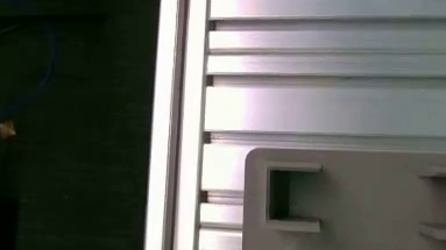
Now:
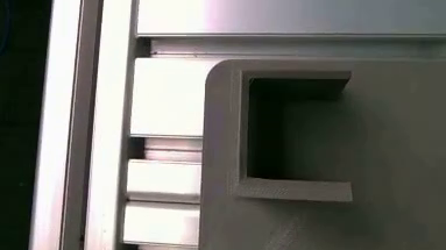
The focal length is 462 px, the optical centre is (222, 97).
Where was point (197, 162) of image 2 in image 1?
[240, 205]
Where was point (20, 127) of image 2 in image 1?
[64, 146]
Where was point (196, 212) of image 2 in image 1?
[240, 234]
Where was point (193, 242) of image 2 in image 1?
out of view
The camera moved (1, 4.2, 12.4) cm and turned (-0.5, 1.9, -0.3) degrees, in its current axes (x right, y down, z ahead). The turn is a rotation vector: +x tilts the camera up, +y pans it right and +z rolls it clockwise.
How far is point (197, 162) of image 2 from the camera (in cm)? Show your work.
Same point in image 1: (240, 205)
Lens distortion: small
With the camera's turn undone = (240, 205) rotated by (0.5, -1.9, 0.3) degrees = (224, 201)
Disparity in y = 201 - 162 = 39 px
Pixels from centre = 201 - 97 = 104 px
Depth = (focal length × move down - pixels from centre × move ahead) / disparity = (462 × 4.2 - 104 × 12.4) / 39 = (1940.4 - 1289.6) / 39 = 650.8 / 39 = 16.7 cm
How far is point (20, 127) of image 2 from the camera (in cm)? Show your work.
Same point in image 1: (64, 146)
Lens distortion: small
With the camera's turn undone = (64, 146) rotated by (0.5, -1.9, 0.3) degrees = (47, 142)
Disparity in x = 47 - 20 = 27 px
Pixels from centre = 47 - 222 = -175 px
Depth = (focal length × move right - pixels from centre × move ahead) / disparity = (462 × 1 - (-175) × 12.4) / 27 = (462 - (-2170)) / 27 = 2632 / 27 = 97.5 cm
